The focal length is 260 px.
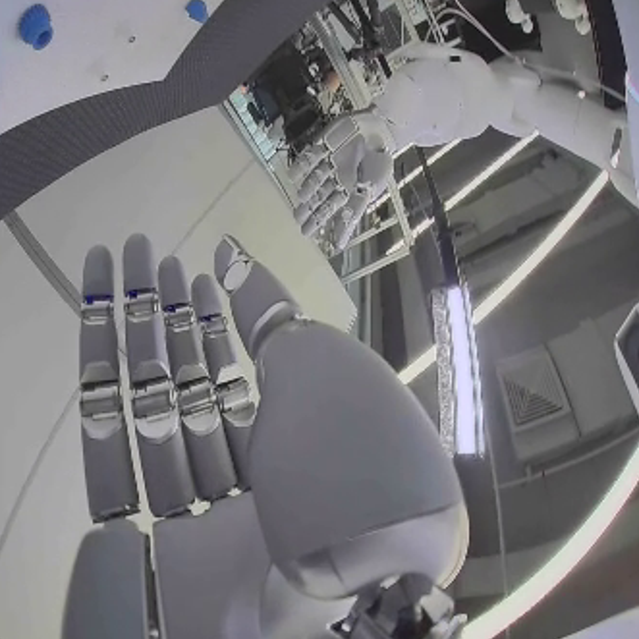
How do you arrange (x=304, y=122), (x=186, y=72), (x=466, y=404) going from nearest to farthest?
1. (x=186, y=72)
2. (x=466, y=404)
3. (x=304, y=122)

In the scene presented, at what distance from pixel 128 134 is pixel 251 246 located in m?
0.869

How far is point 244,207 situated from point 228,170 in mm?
154

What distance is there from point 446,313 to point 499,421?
2093 mm

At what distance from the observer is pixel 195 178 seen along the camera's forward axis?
96.2 centimetres

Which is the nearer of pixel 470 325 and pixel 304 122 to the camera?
pixel 470 325

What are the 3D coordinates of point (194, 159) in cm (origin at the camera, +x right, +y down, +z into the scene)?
(-51.3, -55.1, 94.8)

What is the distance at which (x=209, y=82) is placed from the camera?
390mm

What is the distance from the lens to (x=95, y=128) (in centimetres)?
20.8

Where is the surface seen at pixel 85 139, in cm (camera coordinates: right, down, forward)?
(-27.1, -17.9, 20.6)

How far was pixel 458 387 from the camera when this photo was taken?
0.639m

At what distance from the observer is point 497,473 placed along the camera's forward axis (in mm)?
1918

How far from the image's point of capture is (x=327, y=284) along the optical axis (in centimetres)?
142.8

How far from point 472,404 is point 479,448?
9.3cm

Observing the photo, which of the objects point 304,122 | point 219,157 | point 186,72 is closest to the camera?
point 186,72

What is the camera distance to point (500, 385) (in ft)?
7.328

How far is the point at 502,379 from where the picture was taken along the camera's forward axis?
2.242 m

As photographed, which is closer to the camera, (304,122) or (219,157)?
(219,157)

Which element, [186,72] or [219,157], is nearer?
[186,72]

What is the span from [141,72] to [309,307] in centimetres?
117.9

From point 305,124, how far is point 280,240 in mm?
977

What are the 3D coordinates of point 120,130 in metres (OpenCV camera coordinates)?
(-0.274, -0.223, 0.268)

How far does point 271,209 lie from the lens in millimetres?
1207
